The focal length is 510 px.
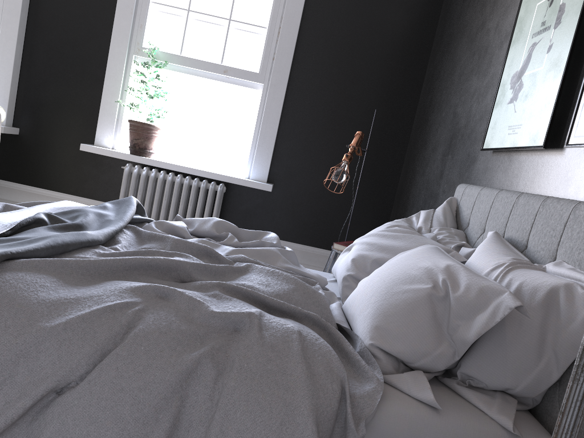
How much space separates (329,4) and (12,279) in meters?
4.58

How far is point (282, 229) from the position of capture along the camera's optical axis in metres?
5.54

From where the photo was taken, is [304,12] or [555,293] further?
[304,12]

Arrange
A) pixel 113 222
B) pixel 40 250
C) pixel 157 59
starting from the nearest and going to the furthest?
pixel 40 250 < pixel 113 222 < pixel 157 59

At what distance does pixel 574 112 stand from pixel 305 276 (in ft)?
4.50

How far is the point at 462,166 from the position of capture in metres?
3.55

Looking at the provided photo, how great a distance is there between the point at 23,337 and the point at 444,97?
3.92 metres

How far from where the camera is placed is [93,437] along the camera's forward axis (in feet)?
4.37

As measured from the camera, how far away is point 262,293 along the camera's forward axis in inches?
76.5

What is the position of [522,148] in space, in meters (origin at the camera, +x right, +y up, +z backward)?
(1.16, 0.41, -2.55)

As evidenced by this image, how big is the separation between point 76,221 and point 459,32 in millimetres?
3605

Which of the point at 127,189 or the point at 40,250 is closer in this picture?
the point at 40,250

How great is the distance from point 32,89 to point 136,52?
1.21 metres

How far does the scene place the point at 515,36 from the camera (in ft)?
9.76

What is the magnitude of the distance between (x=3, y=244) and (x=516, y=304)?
173cm

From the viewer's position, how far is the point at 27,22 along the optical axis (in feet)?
17.2

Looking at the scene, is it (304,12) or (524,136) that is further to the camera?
(304,12)

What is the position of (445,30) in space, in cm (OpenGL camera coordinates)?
(148, 191, -486)

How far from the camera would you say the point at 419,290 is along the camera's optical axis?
68.2 inches

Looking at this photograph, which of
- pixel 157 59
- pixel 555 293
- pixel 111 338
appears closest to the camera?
pixel 111 338

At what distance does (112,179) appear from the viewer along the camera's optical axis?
547cm

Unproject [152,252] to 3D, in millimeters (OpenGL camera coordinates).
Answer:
(-600, -102, -2175)

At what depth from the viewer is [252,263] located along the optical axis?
2248 mm
